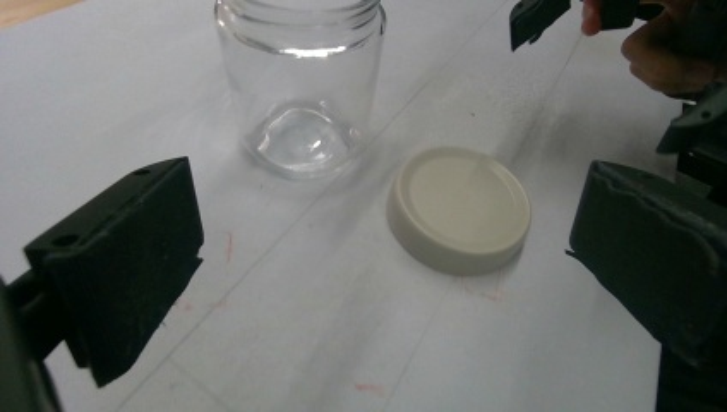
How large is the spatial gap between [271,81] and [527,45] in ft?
1.002

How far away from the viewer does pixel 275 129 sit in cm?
21.6

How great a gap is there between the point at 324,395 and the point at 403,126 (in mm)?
191

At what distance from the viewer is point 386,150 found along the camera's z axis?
26.2 cm

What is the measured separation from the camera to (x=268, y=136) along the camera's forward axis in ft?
0.725

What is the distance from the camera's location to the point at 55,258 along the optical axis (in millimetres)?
53

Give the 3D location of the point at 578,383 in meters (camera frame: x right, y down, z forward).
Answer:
(0.104, 0.086, 0.179)

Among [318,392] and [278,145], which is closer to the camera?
[318,392]

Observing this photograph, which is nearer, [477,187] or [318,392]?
[318,392]

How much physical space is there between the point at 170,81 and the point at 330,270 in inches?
7.89

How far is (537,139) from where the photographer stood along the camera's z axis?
29.0 cm

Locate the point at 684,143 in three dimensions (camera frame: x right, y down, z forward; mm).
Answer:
(133, -26, 152)

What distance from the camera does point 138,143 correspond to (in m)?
0.241

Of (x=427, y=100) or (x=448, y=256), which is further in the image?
(x=427, y=100)

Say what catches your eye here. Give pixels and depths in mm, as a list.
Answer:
- jar (299,84): 192 mm

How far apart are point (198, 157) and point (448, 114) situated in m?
0.187

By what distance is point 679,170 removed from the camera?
284 mm

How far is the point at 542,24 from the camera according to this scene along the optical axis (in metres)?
0.218
